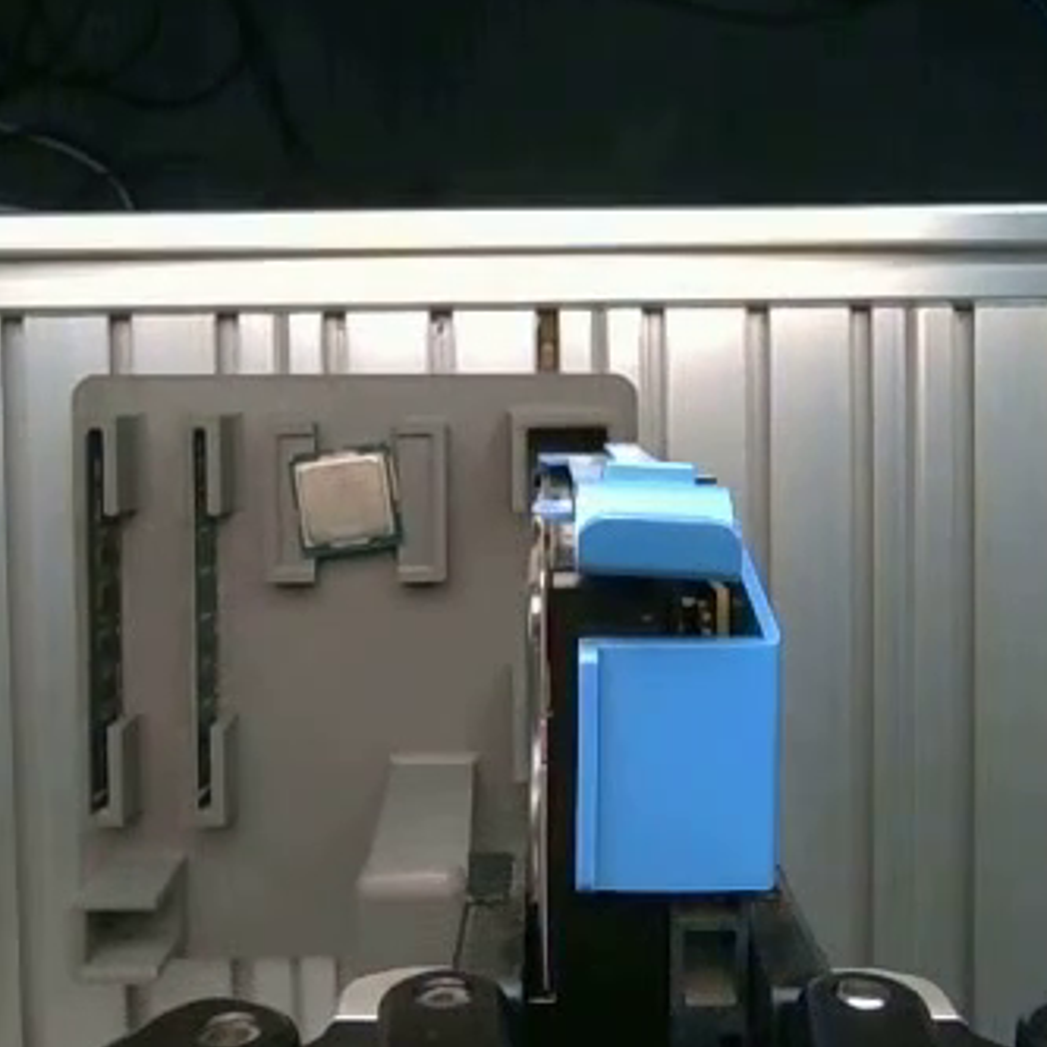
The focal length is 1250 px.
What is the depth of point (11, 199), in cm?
128.8
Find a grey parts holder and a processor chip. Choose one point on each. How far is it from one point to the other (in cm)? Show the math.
Grey parts holder: pixel (284, 693), depth ≈ 46.1 cm
Processor chip: pixel (347, 492), depth ≈ 44.7 cm
Gap in the image plane ≈ 8.0 cm
Depth gap = 46.1 − 44.7 = 1.4 cm
Distance = √(gap in the image plane² + depth gap²) = √(8.0² + 1.4²) = 8.1 cm
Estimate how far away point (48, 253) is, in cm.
45.9
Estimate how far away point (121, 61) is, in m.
1.284
